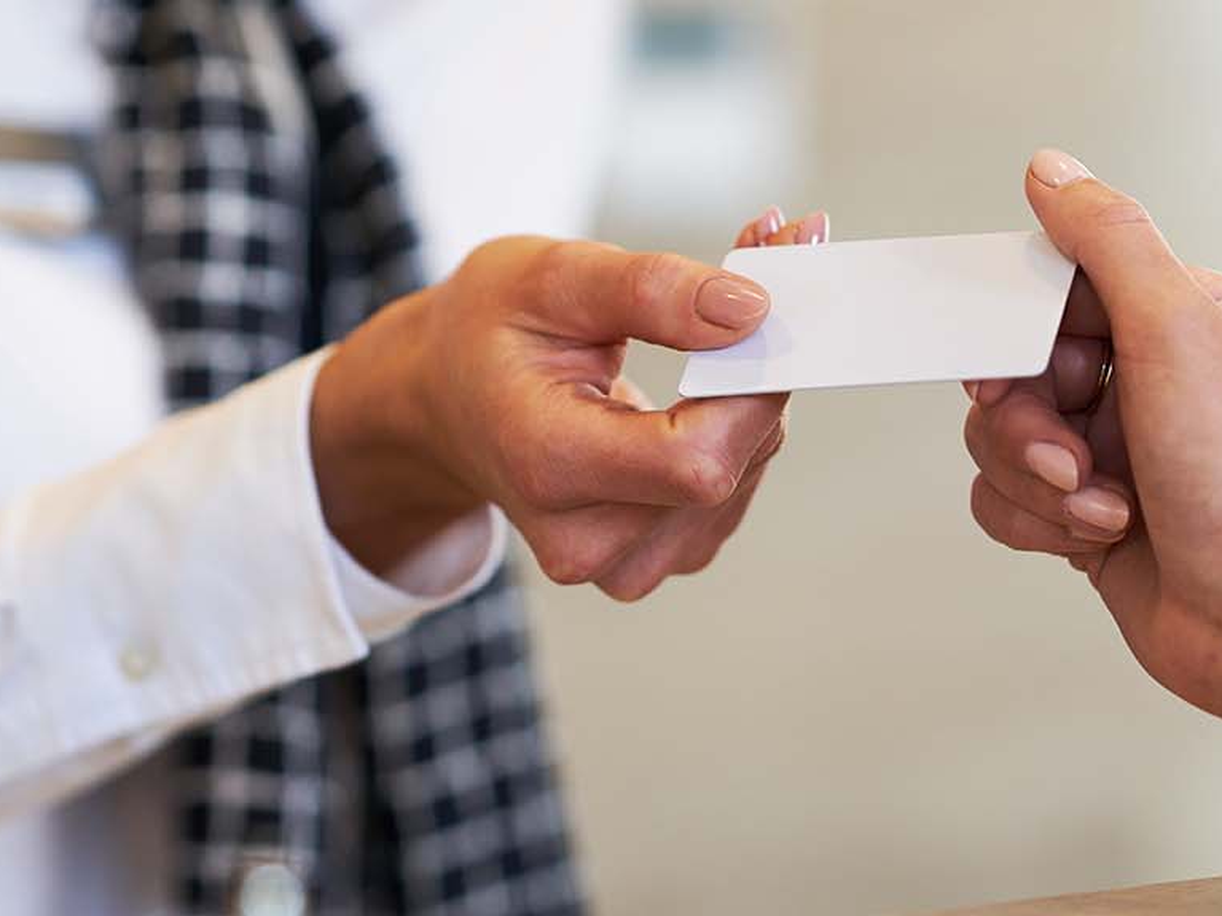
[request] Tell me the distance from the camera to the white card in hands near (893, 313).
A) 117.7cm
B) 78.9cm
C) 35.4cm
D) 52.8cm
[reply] D
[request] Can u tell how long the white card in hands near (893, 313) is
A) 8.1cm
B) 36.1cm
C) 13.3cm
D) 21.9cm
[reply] A
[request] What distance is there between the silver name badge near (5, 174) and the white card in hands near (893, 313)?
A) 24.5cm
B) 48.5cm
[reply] B
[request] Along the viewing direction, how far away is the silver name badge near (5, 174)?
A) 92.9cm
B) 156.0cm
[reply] A
